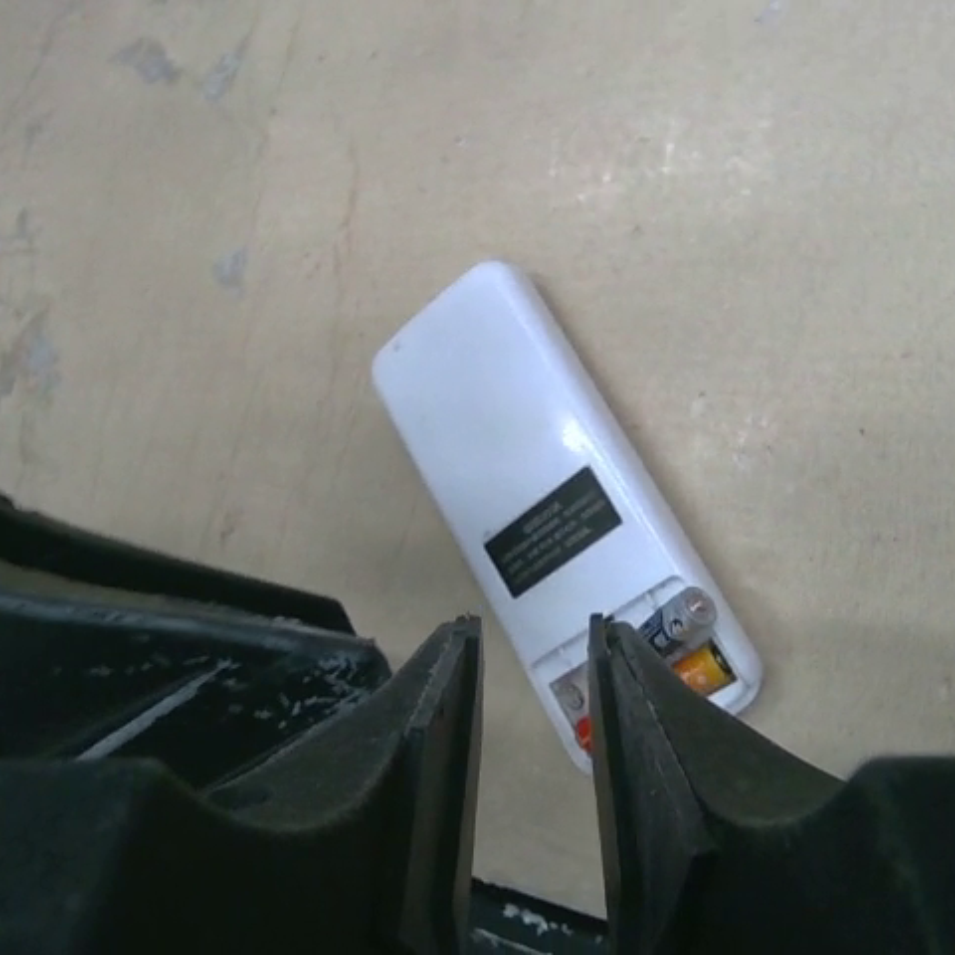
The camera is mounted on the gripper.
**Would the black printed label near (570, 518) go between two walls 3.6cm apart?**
yep

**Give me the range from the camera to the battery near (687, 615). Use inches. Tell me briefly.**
Measured from the camera, the battery near (687, 615) is 8.1in away.

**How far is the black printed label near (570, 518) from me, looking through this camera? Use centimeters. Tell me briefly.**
The camera is separated from the black printed label near (570, 518) by 21.7cm.

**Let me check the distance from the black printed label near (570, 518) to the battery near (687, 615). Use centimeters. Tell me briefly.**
distance from the black printed label near (570, 518) to the battery near (687, 615) is roughly 3.8cm

